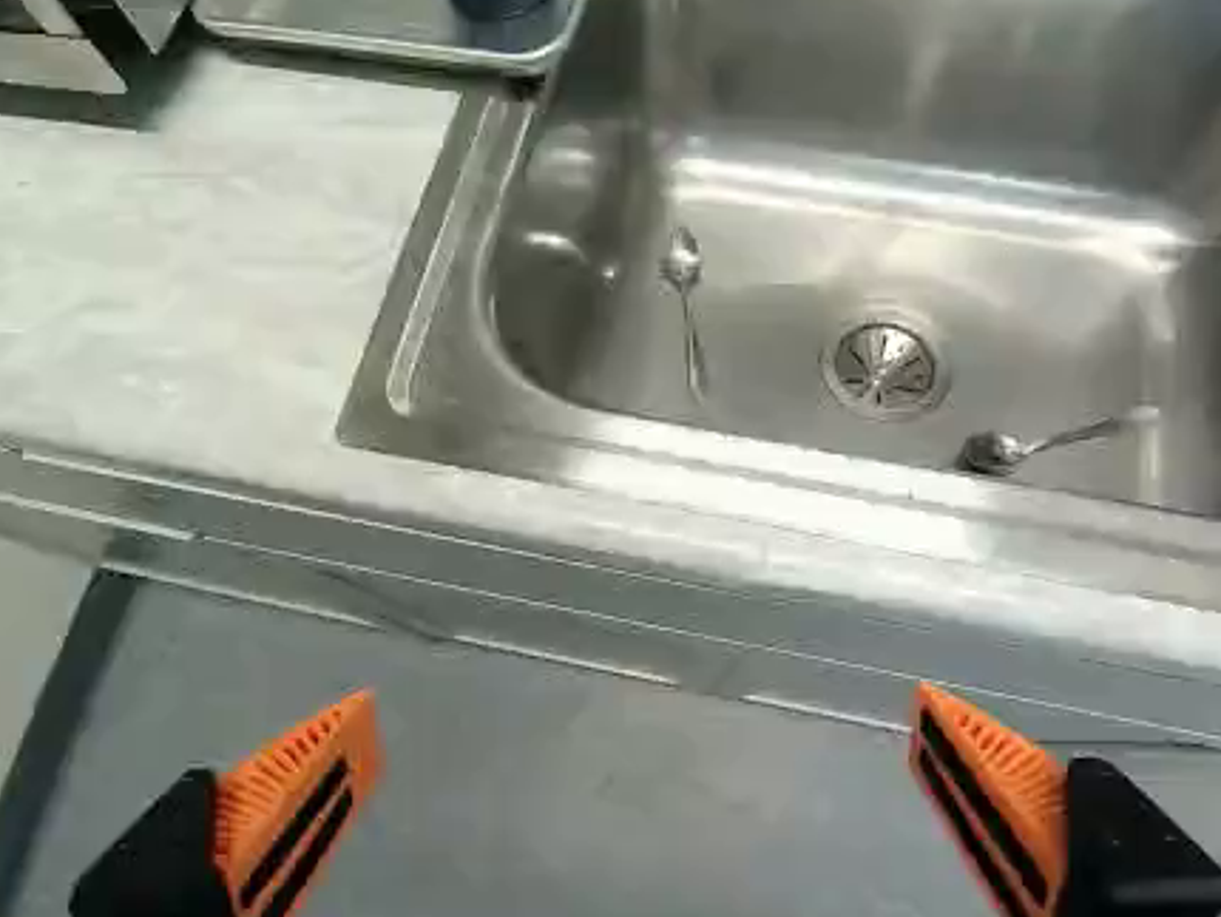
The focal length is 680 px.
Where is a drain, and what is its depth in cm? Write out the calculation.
Pixel: (881, 367)
Edges: (826, 385), (936, 358)
Apparent size = √((936 − 826)² + (385 − 358)²) = 113 px
True size ≈ 10.1 cm
Distance = focal length × true size ÷ apparent size = 680 × 10.1 ÷ 113 = 60.8 cm
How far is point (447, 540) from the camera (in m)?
0.35
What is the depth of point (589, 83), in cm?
45.3
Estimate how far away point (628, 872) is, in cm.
110.9
